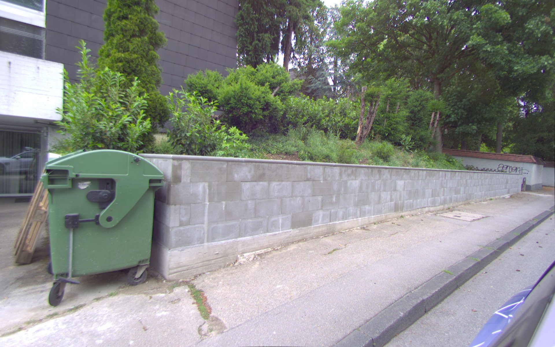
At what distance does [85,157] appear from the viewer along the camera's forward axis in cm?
269

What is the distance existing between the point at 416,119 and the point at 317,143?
786 cm

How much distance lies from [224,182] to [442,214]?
6.55 meters

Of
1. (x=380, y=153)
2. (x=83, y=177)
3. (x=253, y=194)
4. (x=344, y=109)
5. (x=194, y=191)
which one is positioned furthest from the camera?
(x=344, y=109)

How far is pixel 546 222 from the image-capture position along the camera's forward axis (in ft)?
27.0

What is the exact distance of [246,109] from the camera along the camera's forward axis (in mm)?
6156

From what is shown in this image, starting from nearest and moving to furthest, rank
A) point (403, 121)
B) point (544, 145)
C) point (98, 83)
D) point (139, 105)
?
point (98, 83)
point (139, 105)
point (403, 121)
point (544, 145)

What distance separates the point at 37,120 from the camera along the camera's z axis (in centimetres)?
732

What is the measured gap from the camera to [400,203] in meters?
6.98

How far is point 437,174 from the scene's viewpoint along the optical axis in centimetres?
843

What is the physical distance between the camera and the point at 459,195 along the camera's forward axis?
9.74 m

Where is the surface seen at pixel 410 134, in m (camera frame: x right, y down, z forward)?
(6.28, -1.60, 13.16)

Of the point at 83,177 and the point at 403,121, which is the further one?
the point at 403,121

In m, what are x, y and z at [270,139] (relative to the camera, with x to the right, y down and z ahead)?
(-0.07, -0.74, 7.27)

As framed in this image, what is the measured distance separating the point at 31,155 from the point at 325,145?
906 cm

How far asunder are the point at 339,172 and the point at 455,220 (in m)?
3.81

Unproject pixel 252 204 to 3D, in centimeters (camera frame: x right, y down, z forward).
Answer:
(-31, 47, 408)

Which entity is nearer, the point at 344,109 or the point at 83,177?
the point at 83,177

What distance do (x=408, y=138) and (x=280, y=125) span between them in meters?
6.41

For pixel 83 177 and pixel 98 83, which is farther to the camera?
pixel 98 83

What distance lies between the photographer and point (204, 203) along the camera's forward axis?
141 inches

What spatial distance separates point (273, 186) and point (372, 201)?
2.87 metres

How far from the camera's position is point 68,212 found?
270 centimetres
